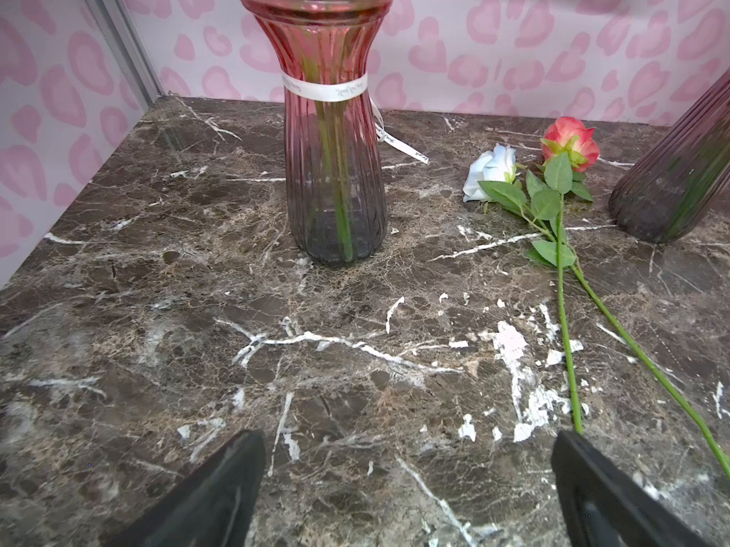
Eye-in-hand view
The lateral offset of the green stem seen at (576, 268) from the gripper fingertips is 7.9 inches to the right.
Looking down the gripper's axis, the fingertips are behind the green stem seen at (576, 268) by 10.3 inches.
